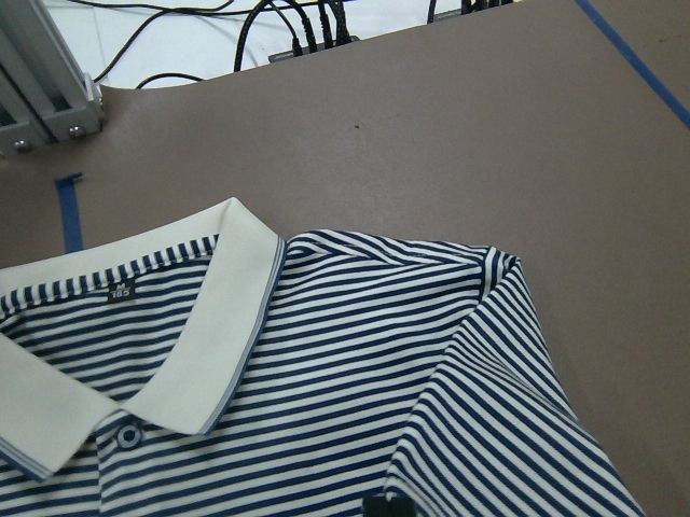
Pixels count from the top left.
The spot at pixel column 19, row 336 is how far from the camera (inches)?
10.4 inches
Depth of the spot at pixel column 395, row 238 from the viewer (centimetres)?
29.6 centimetres
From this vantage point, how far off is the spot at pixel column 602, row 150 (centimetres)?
32.7 centimetres
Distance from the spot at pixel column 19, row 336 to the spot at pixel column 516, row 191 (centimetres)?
29.6 centimetres
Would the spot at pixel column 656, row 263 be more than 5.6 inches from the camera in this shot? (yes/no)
yes
